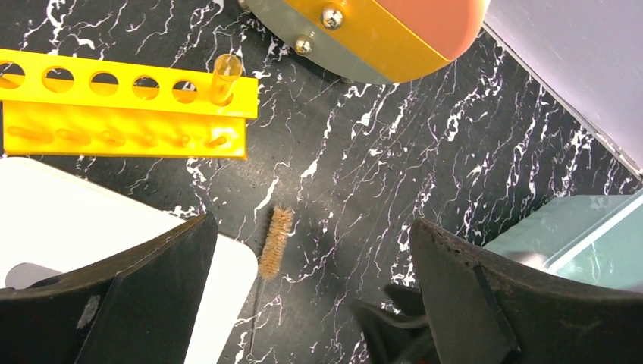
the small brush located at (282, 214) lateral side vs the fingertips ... left
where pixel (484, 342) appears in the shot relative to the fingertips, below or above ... below
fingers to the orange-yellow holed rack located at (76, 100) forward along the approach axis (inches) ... 5.6
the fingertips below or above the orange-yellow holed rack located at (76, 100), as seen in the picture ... below
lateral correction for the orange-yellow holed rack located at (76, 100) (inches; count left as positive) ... +7.7
